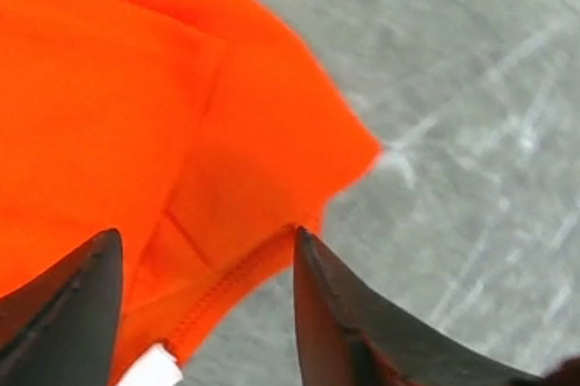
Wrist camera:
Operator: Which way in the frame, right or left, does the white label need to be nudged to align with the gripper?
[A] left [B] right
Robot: B
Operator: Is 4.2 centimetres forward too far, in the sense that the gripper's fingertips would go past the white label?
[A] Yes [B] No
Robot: A
